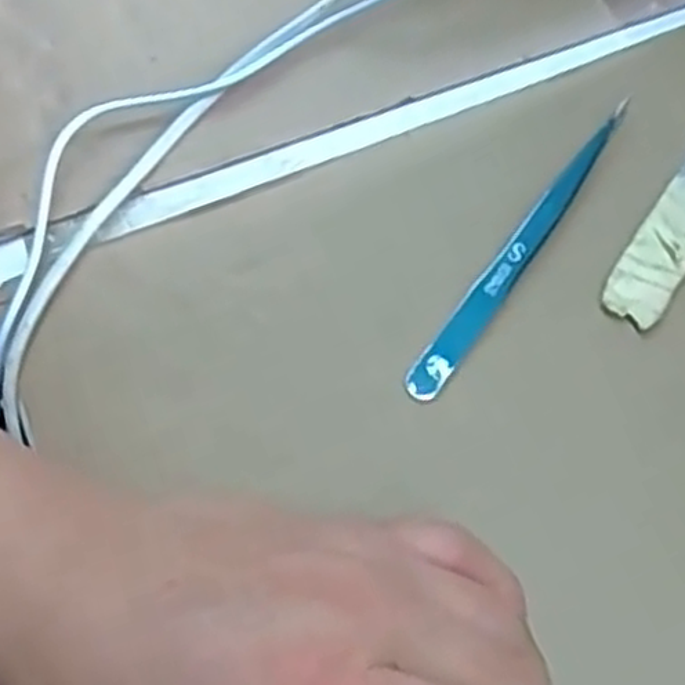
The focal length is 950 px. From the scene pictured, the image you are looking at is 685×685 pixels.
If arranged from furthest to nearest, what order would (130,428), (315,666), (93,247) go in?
(93,247)
(130,428)
(315,666)

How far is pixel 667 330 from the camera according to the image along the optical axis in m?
0.300

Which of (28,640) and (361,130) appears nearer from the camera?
(28,640)

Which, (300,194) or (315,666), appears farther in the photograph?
(300,194)

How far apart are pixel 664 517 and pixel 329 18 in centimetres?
20.2

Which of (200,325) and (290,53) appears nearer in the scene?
(200,325)

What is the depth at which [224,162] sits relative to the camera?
1.075ft

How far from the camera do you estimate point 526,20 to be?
0.358 m

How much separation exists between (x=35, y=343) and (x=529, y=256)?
0.159m

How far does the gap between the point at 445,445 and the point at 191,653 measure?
0.345ft

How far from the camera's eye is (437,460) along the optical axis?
286 mm

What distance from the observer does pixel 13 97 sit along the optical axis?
33.9cm

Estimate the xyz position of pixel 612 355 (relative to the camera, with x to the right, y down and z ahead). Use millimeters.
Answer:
(84, 4, 299)

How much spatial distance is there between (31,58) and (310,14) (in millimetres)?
108

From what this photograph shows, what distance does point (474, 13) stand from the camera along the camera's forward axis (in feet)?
1.162

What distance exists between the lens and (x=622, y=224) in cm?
31.3

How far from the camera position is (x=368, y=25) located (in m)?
0.344

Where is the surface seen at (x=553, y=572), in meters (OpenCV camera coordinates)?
(0.060, 0.065, 0.280)

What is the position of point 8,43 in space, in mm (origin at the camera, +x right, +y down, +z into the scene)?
(-127, -114, 350)

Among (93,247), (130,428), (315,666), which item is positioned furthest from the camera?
(93,247)

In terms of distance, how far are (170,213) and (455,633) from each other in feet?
0.541

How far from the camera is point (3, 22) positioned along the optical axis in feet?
1.156

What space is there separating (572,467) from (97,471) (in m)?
0.139
